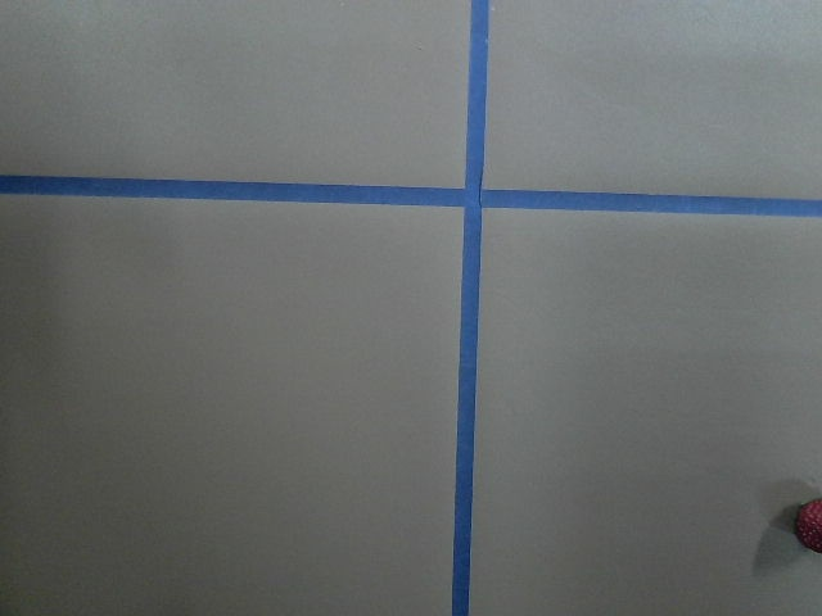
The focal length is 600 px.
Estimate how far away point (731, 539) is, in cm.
34.9
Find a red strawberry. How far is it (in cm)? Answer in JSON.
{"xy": [809, 519], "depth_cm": 33.2}
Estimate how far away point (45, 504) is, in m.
0.333
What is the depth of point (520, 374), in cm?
33.7
